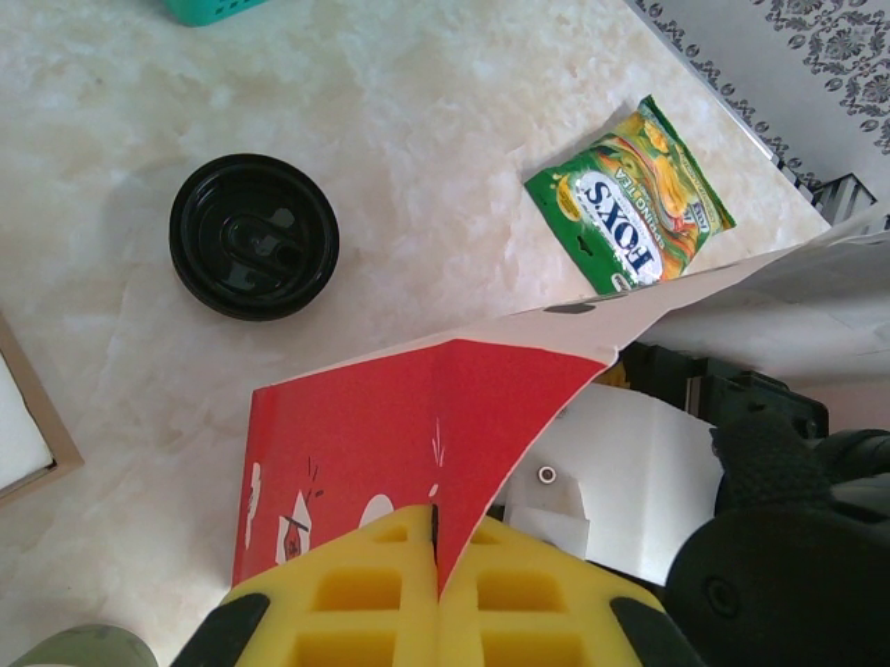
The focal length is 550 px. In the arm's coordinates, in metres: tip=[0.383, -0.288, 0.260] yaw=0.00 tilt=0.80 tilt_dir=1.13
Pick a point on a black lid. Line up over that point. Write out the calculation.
Black lid: pixel (255, 239)
Where the gripper would land: (267, 497)
Error right in the image ≈ -0.021 m
Error up in the image ≈ 0.142 m
Image right, in the arm's axes = (cos(yaw), sin(yaw)) = (cos(0.00), sin(0.00)) = (1.000, 0.000)
Image up, in the arm's axes = (-sin(yaw), cos(yaw)) = (0.000, 1.000)
Move = error right × image right + error up × image up = -0.021 × (1.000, 0.000) + 0.142 × (0.000, 1.000) = (-0.021, 0.142) m
New position = tip + move = (0.383, -0.288) + (-0.021, 0.142) = (0.362, -0.146) m
Length of the move = √((-0.021)² + 0.142²) = 0.144 m
Lined up before the move (within 0.02 m)? 0.144 ≥ 0.02, so no
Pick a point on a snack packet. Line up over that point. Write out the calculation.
Snack packet: pixel (632, 207)
Where the gripper would land: (267, 497)
Error right in the image ≈ 0.249 m
Error up in the image ≈ 0.214 m
Image right, in the arm's axes = (cos(yaw), sin(yaw)) = (cos(0.00), sin(0.00)) = (1.000, 0.000)
Image up, in the arm's axes = (-sin(yaw), cos(yaw)) = (0.000, 1.000)
Move = error right × image right + error up × image up = 0.249 × (1.000, 0.000) + 0.214 × (0.000, 1.000) = (0.249, 0.214) m
New position = tip + move = (0.383, -0.288) + (0.249, 0.214) = (0.632, -0.074) m
Length of the move = √(0.249² + 0.214²) = 0.328 m
Lined up before the move (within 0.02 m)? 0.328 ≥ 0.02, so no
